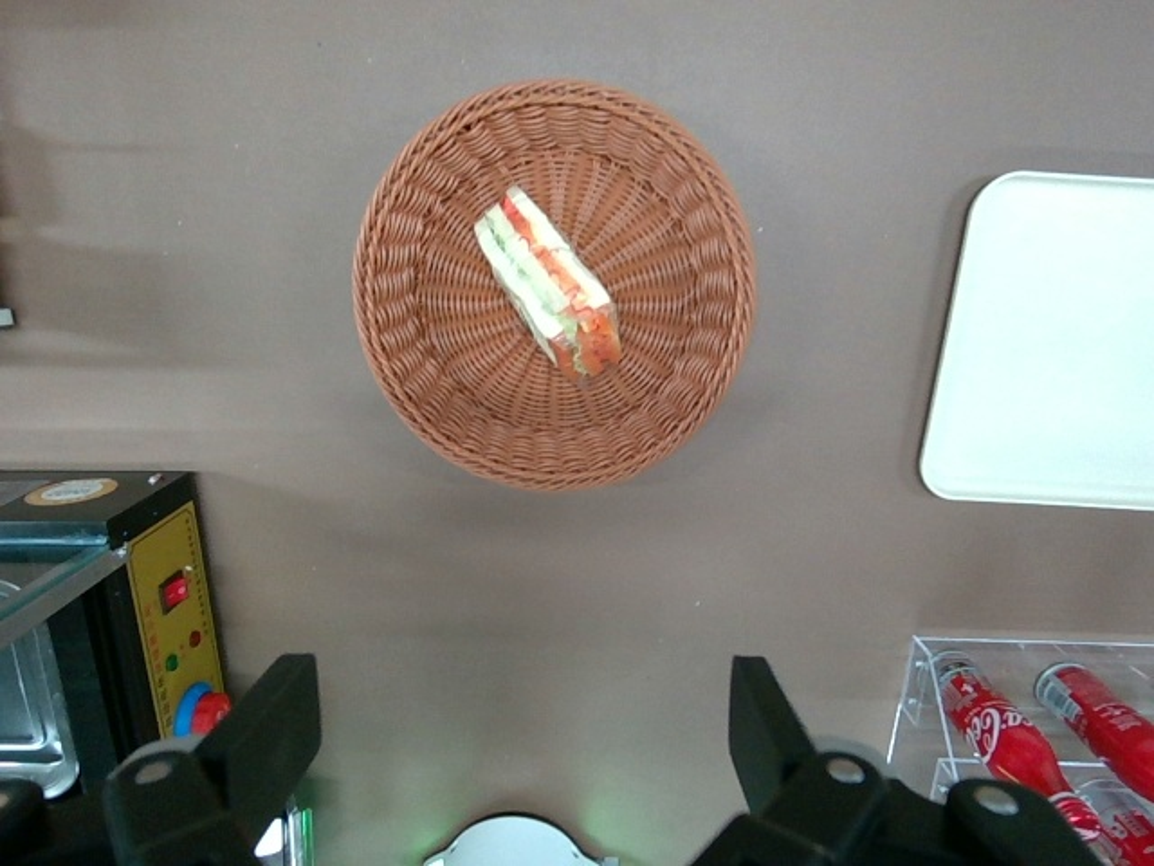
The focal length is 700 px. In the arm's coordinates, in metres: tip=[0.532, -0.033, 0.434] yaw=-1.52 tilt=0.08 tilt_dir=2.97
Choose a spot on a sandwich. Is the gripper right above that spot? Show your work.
Sandwich: pixel (549, 282)
Spot straight below the gripper: (572, 381)
Error right in the picture ≈ -0.012 m
Error up in the picture ≈ 0.081 m
Picture right, in the arm's axes = (cos(yaw), sin(yaw)) = (cos(-1.52), sin(-1.52)) = (0.051, -0.999)
Picture up, in the arm's axes = (-sin(yaw), cos(yaw)) = (0.999, 0.051)
Move = error right · picture right + error up · picture up = -0.012 · (0.051, -0.999) + 0.081 · (0.999, 0.051) = (0.080, 0.016) m
New position = tip + move = (0.532, -0.033) + (0.080, 0.016) = (0.612, -0.017) m
Length of the move = √(0.080² + 0.016²) = 0.082 m
Lined up (within 0.02 m)? 0.082 ≥ 0.02, so no
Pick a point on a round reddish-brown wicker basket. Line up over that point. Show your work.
Round reddish-brown wicker basket: pixel (433, 399)
Spot straight below the gripper: (572, 381)
Error right in the picture ≈ -0.110 m
Error up in the picture ≈ -0.010 m
Picture right, in the arm's axes = (cos(yaw), sin(yaw)) = (cos(-1.52), sin(-1.52)) = (0.051, -0.999)
Picture up, in the arm's axes = (-sin(yaw), cos(yaw)) = (0.999, 0.051)
Move = error right · picture right + error up · picture up = -0.110 · (0.051, -0.999) + (-0.010) · (0.999, 0.051) = (-0.016, 0.109) m
New position = tip + move = (0.532, -0.033) + (-0.016, 0.109) = (0.516, 0.076) m
Length of the move = √((-0.016)² + 0.109²) = 0.110 m
Already lined up (within 0.02 m)? 0.110 ≥ 0.02, so no
